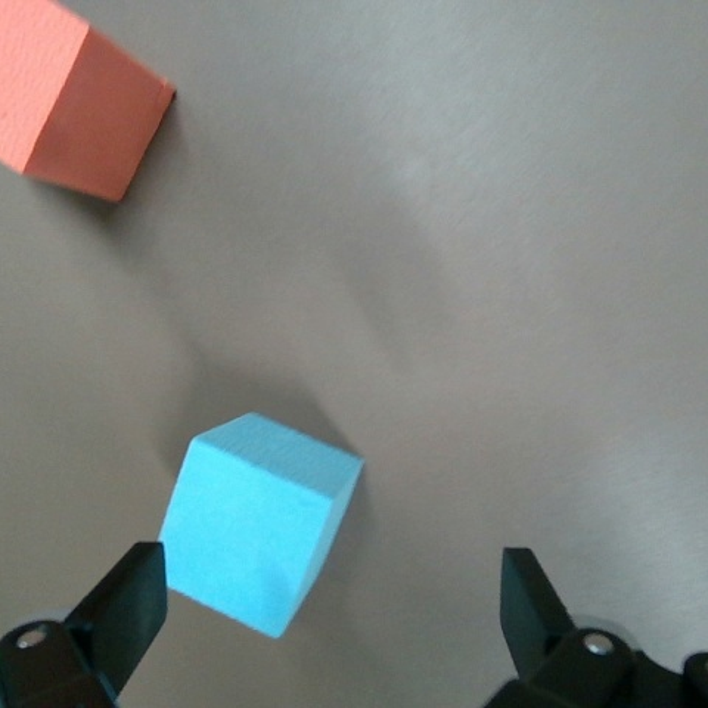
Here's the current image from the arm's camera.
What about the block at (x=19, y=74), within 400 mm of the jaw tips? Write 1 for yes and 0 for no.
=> 1
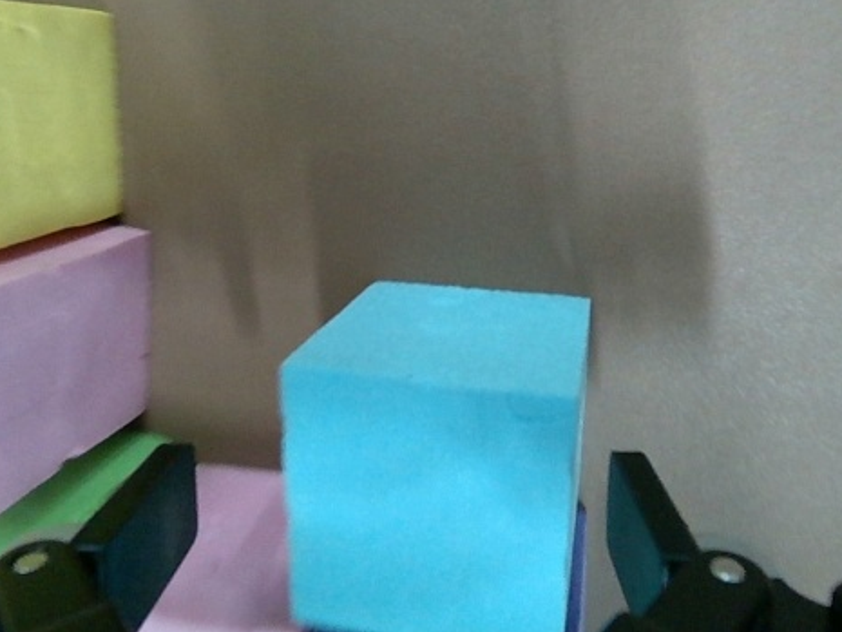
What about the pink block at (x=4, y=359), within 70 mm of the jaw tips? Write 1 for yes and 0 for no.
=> 0
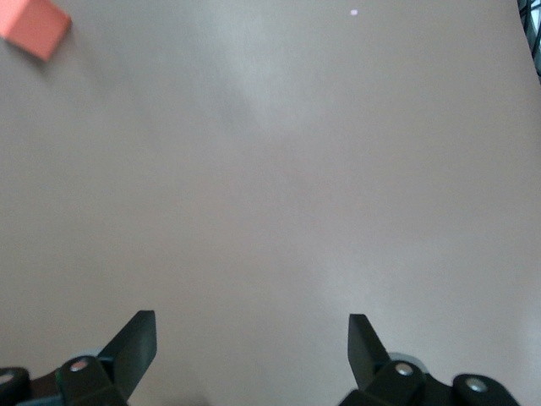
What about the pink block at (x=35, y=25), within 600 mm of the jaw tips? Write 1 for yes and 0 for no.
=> 1
